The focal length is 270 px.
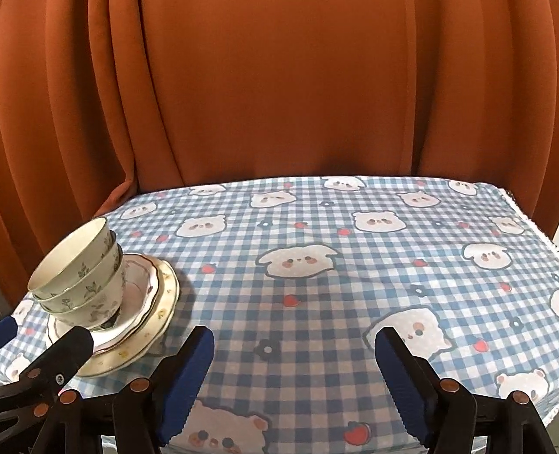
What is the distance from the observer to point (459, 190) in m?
0.590

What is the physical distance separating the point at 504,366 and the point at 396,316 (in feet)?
0.523

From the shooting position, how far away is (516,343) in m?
0.215

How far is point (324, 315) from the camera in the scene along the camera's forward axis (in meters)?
0.301

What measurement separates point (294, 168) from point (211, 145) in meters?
0.217

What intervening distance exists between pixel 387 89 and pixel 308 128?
21.1 cm

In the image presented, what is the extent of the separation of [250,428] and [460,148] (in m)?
0.771

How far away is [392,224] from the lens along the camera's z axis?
0.469 meters

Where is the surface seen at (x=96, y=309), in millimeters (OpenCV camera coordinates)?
(-192, 78, 221)

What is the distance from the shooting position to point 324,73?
52.4 centimetres

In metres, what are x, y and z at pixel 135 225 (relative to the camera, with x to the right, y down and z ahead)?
(-0.324, -0.012, 0.544)

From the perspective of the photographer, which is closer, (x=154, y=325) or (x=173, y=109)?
(x=154, y=325)

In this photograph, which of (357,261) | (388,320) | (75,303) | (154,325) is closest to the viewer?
(75,303)

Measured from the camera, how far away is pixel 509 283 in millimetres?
307

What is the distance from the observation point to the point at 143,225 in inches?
21.17

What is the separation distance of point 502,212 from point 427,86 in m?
0.367

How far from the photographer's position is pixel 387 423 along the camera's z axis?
179 millimetres

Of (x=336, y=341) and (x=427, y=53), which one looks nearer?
(x=336, y=341)

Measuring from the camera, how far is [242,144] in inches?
24.83

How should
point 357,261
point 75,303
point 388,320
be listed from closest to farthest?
point 75,303
point 388,320
point 357,261

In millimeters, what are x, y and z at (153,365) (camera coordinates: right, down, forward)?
(-146, 151, 250)

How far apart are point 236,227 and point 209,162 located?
10.15 inches

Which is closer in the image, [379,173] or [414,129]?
[414,129]
